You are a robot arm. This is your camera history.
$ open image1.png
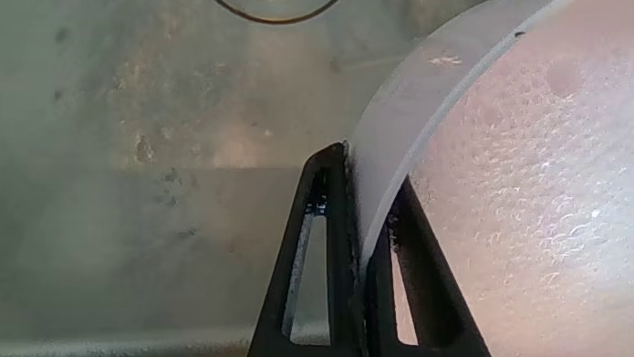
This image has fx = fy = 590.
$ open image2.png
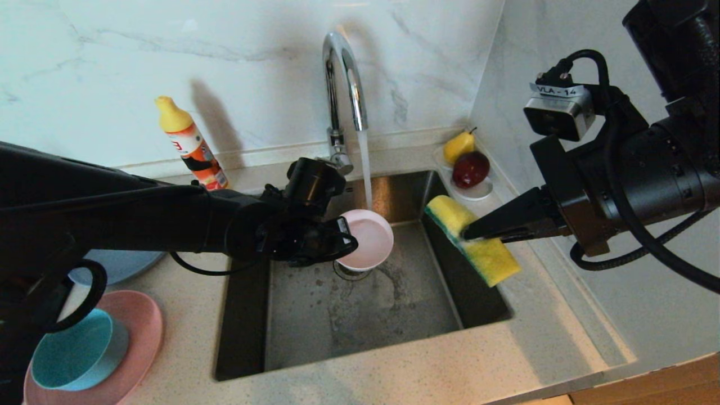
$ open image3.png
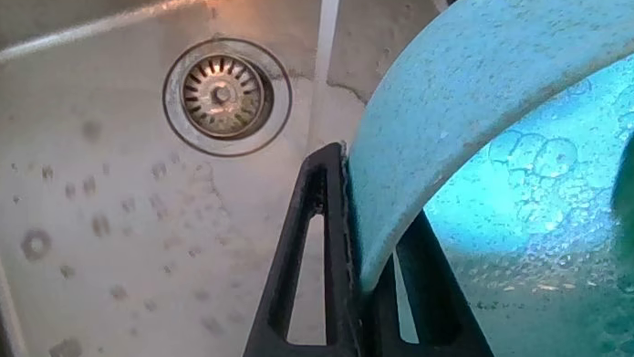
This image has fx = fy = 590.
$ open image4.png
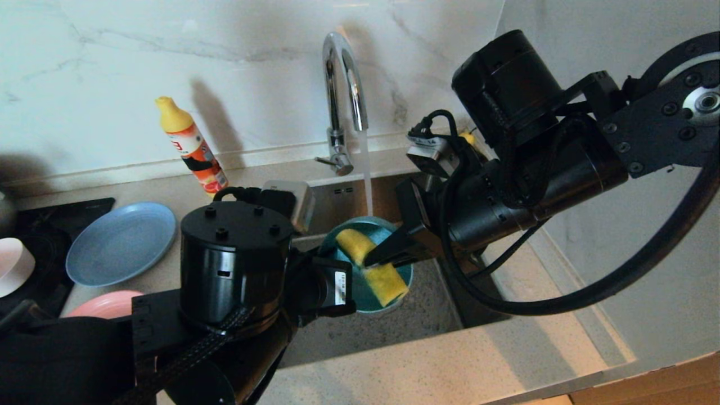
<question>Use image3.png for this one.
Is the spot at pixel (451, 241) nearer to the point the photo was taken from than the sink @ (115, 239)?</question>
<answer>Yes.</answer>
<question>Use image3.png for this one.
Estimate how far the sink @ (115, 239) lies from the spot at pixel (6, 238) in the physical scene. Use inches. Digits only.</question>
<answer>3.5</answer>
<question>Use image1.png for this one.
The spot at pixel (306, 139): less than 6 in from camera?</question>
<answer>No.</answer>
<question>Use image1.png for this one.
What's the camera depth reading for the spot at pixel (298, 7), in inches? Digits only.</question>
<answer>14.4</answer>
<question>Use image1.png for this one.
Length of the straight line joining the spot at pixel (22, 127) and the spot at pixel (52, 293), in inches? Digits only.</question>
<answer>4.1</answer>
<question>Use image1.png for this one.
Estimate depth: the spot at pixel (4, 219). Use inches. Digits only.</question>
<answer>13.3</answer>
